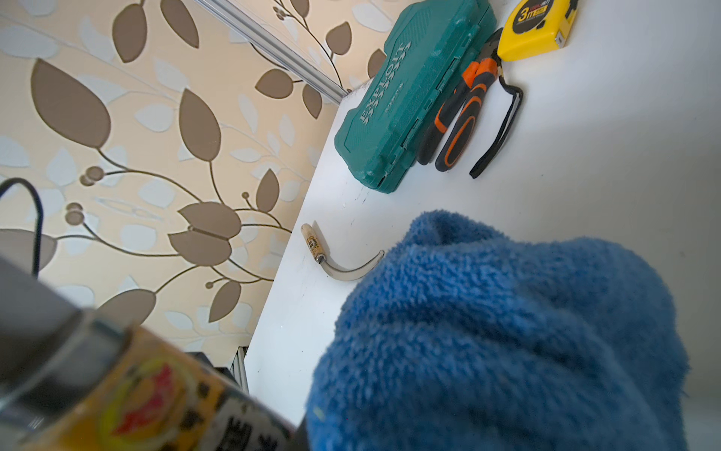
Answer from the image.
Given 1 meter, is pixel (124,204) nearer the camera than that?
Yes.
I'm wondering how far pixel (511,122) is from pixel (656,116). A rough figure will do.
0.09 meters.
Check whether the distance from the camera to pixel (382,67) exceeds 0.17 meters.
Yes.
